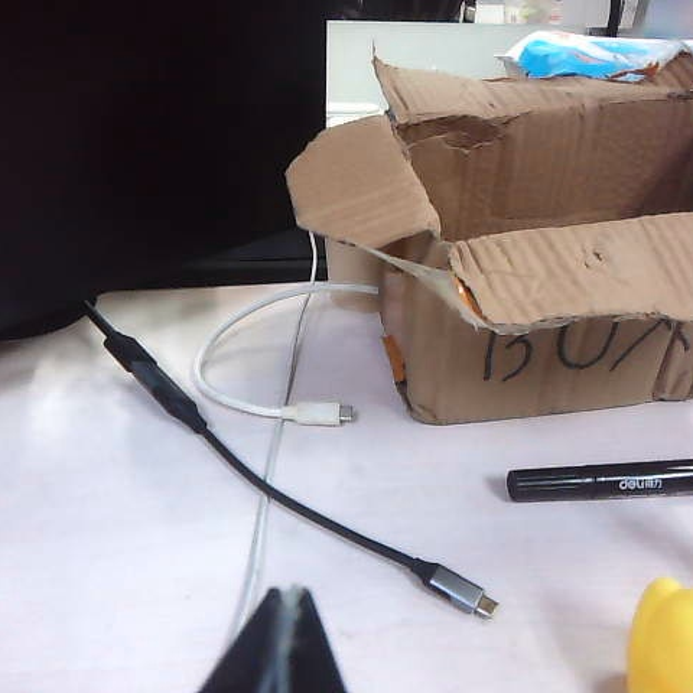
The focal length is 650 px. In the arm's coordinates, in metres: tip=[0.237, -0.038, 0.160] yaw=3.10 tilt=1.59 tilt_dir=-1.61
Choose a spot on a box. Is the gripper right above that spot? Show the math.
Box: at (585, 237)
Where the gripper would land: below the picture
Offset right in the picture ~ 0.102 m
Offset up in the picture ~ 0.195 m
Picture right, in the arm's axes = (cos(yaw), sin(yaw)) = (cos(3.10), sin(3.10)) = (-0.999, 0.042)
Picture up, in the arm's axes = (-sin(yaw), cos(yaw)) = (-0.042, -0.999)
Move = offset right * picture right + offset up * picture up = 0.102 * (-0.999, 0.042) + 0.195 * (-0.042, -0.999) = (-0.110, -0.191) m
New position = tip + move = (0.237, -0.038) + (-0.110, -0.191) = (0.127, -0.229) m
Length of the move = sqrt((-0.110)**2 + (-0.191)**2) = 0.220 m
Lined up (within 0.02 m)? 0.220 >= 0.02, so no
